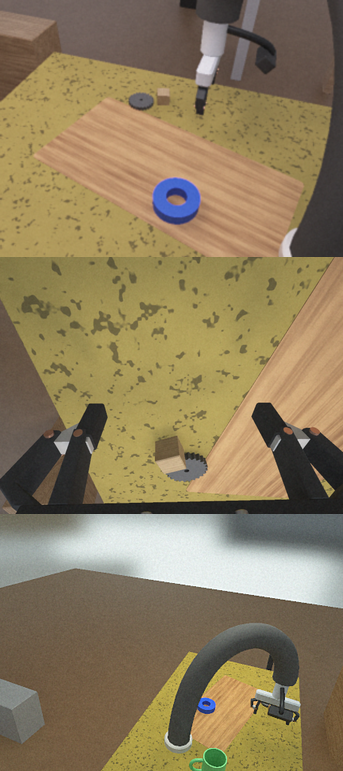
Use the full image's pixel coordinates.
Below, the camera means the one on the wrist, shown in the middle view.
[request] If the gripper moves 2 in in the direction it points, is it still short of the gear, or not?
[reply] No.
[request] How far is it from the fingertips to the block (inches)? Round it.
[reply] Roughly 3 in.
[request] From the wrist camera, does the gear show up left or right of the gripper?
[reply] Right.
